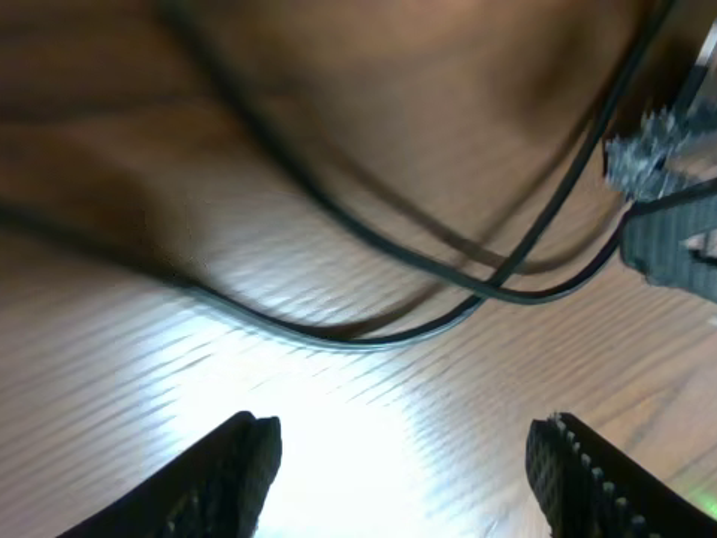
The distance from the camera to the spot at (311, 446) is 0.164 meters.
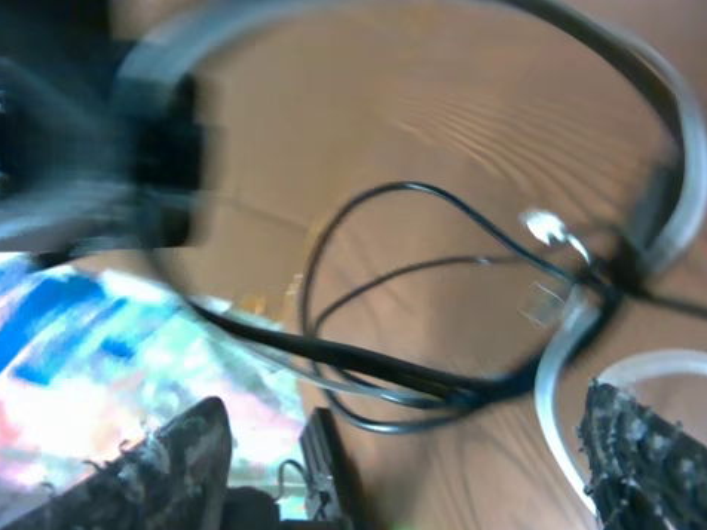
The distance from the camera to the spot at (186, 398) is 1.059 meters.
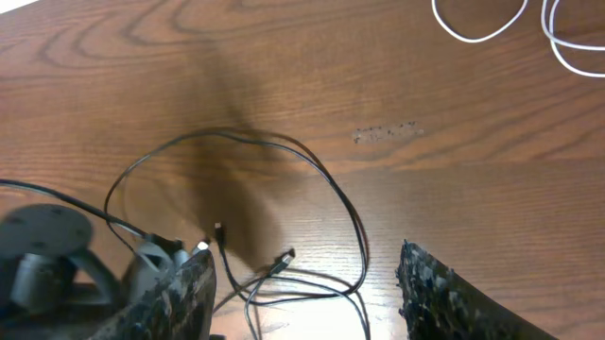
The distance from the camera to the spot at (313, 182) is 0.394 meters.
